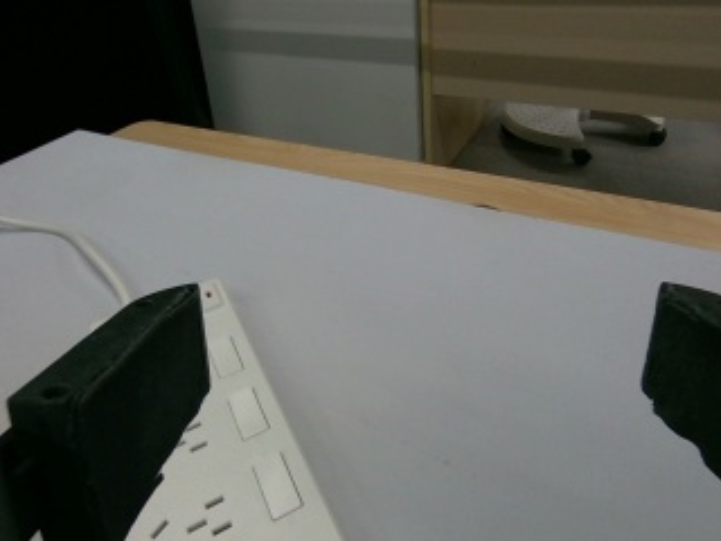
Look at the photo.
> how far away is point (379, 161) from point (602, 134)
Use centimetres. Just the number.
161.6
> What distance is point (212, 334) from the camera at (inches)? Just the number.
11.6
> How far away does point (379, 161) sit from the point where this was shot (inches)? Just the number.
21.8
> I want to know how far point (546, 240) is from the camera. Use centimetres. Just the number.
37.6
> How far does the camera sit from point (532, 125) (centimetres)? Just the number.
174.3
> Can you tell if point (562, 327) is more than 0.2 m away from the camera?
Yep.
